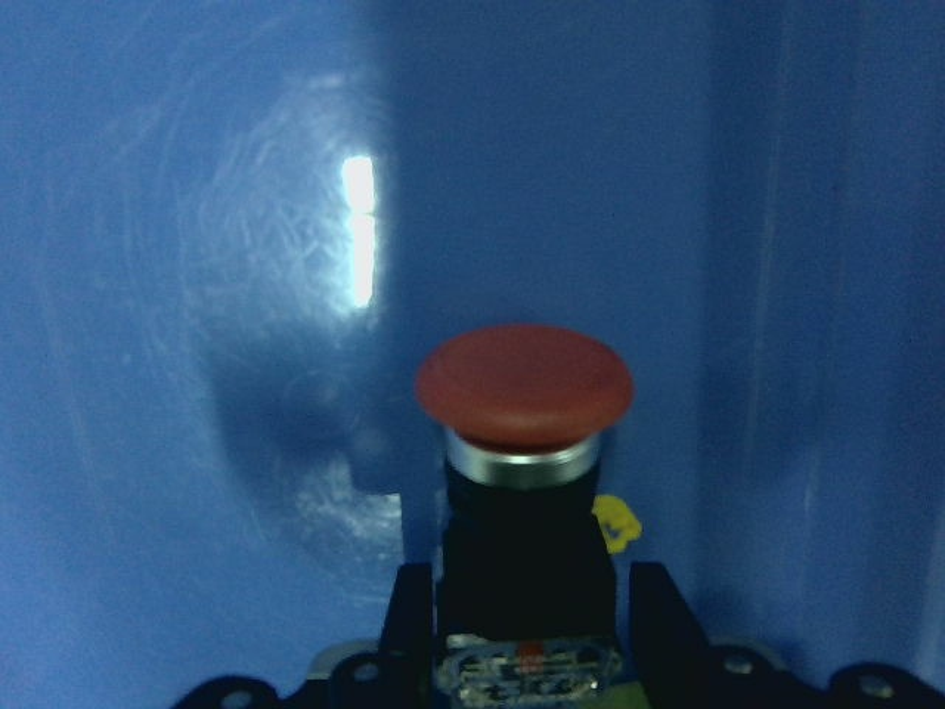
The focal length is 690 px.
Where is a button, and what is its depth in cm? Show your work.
Pixel: (524, 386)
Edges: (415, 388), (632, 388)
Size in pixels = 632 - 415 = 217 px
True size ≈ 4.3 cm
Distance = focal length · true size / size in pixels = 690 · 4.3 / 217 = 13.7 cm
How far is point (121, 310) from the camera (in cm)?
14.7
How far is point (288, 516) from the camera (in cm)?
17.2
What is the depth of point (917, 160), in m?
0.147
